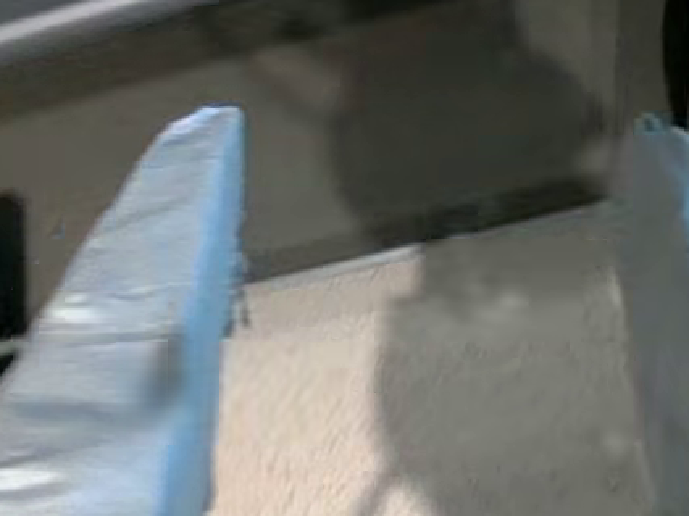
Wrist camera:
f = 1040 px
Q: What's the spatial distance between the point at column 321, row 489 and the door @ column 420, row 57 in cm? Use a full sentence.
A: A string stretched from the point at column 321, row 489 to the door @ column 420, row 57 would measure 26 centimeters.
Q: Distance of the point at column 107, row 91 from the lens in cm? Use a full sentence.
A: The point at column 107, row 91 lies at roughly 34 centimeters from the camera.
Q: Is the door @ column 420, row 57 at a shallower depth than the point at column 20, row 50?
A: no
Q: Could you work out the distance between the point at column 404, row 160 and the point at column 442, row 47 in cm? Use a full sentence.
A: The actual distance between the point at column 404, row 160 and the point at column 442, row 47 is close to 9 centimeters.
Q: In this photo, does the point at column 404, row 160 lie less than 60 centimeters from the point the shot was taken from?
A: yes
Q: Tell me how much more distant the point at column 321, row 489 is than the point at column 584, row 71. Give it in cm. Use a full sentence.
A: From the camera, the point at column 321, row 489 is more distant than the point at column 584, row 71 by 15 centimeters.
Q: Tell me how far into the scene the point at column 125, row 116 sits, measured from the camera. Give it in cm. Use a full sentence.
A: From the lens, the point at column 125, row 116 is about 36 centimeters away.
